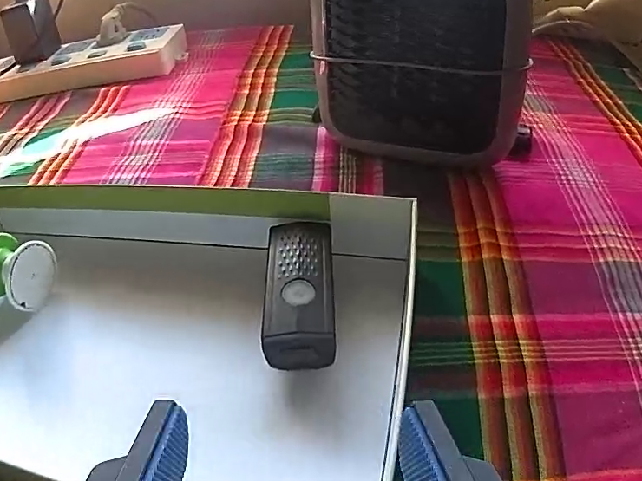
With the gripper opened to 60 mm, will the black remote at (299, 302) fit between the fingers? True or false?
true
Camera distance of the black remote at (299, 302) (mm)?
200 mm
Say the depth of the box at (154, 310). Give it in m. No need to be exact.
0.24 m
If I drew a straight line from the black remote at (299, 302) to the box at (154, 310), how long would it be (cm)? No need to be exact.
7 cm
